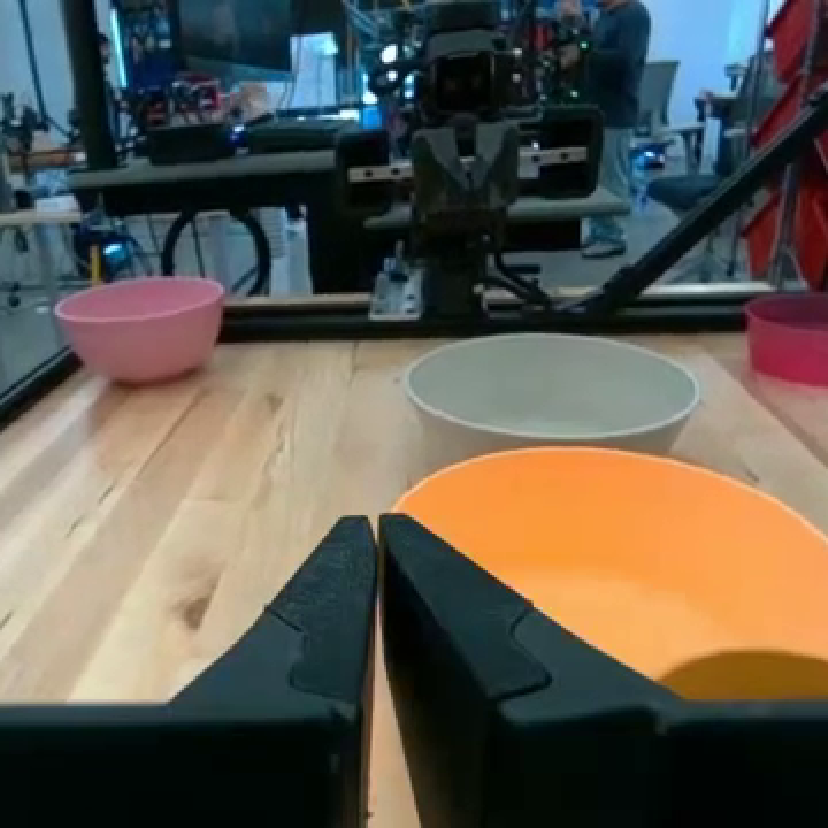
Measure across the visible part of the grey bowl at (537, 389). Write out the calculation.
True span ~ 16.7 cm
Edge pixels: (414, 407), (698, 387)
Span in the image = sqrt((698 - 414)**2 + (407 - 387)**2) = 285 px
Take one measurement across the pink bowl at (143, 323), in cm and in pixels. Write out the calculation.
True span ~ 13.2 cm
Edge pixels: (65, 331), (219, 331)
Span in the image = 219 - 65 = 154 px
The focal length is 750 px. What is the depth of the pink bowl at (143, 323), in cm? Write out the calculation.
Distance from the camera = focal length * true span / span in the image = 750 * 13.2 / 154 = 64.3 cm
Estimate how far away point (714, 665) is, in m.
0.18
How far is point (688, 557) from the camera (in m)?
0.33
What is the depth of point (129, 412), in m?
0.62
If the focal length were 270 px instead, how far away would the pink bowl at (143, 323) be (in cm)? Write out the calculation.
Distance from the camera = focal length * true span / span in the image = 270 * 13.2 / 154 = 23.1 cm
